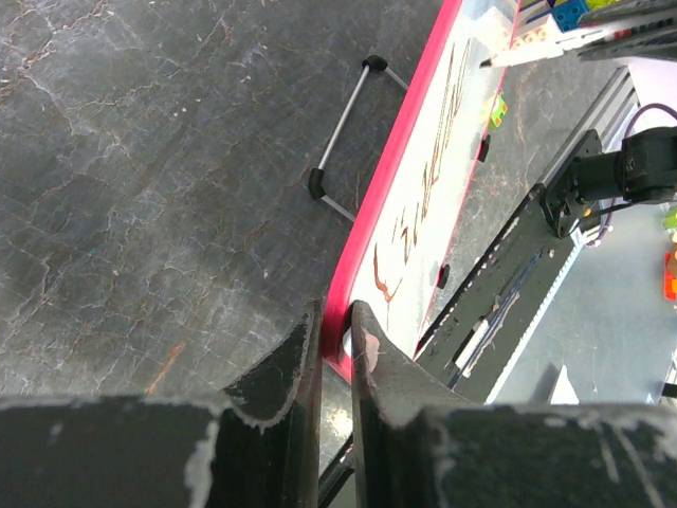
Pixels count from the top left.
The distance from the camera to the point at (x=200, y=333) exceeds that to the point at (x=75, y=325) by 0.046 metres.
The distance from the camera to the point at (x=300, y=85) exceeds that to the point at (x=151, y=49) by 0.070 metres.
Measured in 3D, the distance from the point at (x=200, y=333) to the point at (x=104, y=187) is 0.116 metres.
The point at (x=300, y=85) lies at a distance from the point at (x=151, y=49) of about 0.119 metres.
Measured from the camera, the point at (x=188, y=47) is 0.325 metres away.
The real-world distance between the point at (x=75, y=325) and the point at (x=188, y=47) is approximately 0.204 metres.
